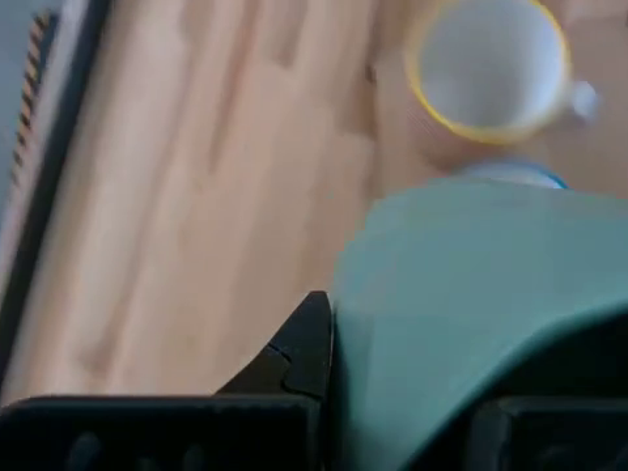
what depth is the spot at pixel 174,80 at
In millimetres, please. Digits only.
398

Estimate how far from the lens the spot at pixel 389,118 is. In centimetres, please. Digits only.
33.8

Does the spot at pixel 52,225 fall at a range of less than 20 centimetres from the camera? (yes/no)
no

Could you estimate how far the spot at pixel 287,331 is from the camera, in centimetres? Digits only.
8.1

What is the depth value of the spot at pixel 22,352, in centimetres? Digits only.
39.6

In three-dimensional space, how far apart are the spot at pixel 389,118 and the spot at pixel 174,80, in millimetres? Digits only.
208

